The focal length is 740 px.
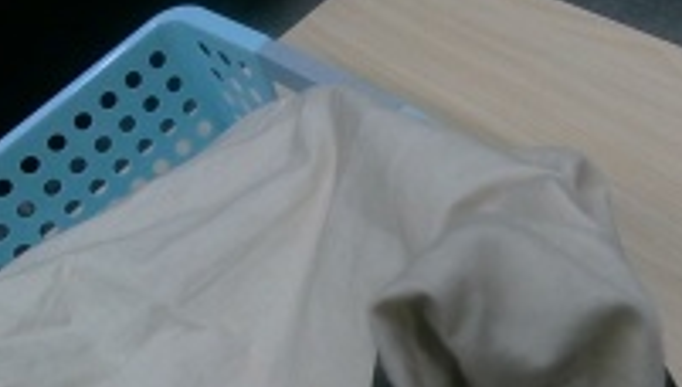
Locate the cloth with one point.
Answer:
(531,341)

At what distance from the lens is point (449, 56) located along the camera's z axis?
41.7 centimetres

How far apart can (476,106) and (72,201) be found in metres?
0.205

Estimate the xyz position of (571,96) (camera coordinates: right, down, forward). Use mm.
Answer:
(119, -50, 373)

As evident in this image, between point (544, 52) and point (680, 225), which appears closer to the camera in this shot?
point (680, 225)

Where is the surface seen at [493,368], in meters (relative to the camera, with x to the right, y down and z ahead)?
(0.015, 0.017, 0.071)

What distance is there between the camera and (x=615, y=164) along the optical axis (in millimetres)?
339

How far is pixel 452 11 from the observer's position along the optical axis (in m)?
0.440

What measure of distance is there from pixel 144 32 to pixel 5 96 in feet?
2.707

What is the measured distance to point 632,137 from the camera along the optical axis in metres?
0.345

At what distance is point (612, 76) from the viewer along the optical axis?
1.224 feet

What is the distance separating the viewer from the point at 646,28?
1.315 meters

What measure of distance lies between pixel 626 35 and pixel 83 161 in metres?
0.283

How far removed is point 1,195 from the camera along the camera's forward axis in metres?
0.350

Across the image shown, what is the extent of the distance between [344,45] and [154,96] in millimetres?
124

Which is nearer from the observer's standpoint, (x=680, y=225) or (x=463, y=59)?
(x=680, y=225)

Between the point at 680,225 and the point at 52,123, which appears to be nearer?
the point at 680,225

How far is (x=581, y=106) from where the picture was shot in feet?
1.202
